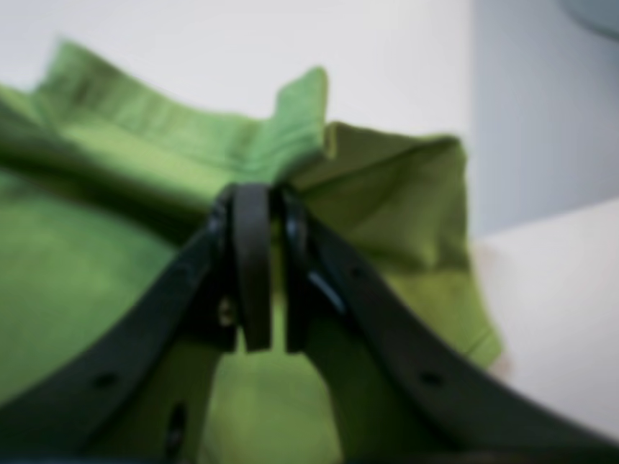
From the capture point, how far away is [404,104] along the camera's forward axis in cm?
22.8

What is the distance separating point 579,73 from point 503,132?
86 mm

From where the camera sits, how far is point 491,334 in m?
0.17

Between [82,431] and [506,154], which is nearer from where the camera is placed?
[82,431]

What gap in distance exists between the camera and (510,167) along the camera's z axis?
22.5cm

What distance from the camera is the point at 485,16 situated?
0.28 metres

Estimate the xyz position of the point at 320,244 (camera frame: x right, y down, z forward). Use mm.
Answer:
(2, 3, 93)

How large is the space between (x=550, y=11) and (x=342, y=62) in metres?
0.17

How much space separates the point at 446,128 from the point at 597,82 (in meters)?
0.12

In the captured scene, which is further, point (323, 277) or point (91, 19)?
point (91, 19)

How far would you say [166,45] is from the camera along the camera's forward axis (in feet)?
0.68

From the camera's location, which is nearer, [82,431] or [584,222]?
[82,431]

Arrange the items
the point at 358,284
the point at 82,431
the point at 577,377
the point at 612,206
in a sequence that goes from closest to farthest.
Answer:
the point at 82,431, the point at 358,284, the point at 577,377, the point at 612,206

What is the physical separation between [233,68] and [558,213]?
18.8 cm

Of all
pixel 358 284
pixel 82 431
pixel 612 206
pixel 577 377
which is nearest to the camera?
pixel 82 431

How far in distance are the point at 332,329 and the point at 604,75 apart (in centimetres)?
29.5

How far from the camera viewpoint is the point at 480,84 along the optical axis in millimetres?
247

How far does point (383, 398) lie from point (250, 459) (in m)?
0.09

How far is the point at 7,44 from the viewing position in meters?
0.19

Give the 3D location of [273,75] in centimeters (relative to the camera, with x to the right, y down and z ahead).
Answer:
(-2.0, -8.5, 21.6)

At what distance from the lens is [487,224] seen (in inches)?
8.13

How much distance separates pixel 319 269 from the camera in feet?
0.29

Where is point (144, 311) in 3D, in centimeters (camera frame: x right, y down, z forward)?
(-3.0, 1.5, 6.9)
